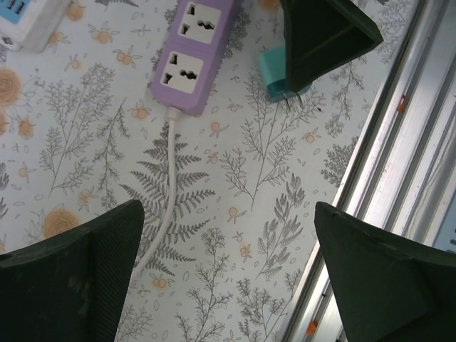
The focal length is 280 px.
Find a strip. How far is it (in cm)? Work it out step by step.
Location: (196, 50)
Endpoints: (167, 40), (220, 59)
Size in pixels = √((220 − 167)² + (59 − 40)²) = 56 px
Real size ≈ 5.3 cm
Distance from the camera = focal length × real size ÷ size in pixels = 280 × 5.3 ÷ 56 = 26.5 cm
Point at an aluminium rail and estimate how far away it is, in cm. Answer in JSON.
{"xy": [398, 142], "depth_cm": 27.4}
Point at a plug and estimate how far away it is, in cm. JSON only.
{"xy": [272, 71], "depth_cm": 25.8}
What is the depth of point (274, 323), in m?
0.282
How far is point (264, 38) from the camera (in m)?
0.285
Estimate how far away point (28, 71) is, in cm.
30.8
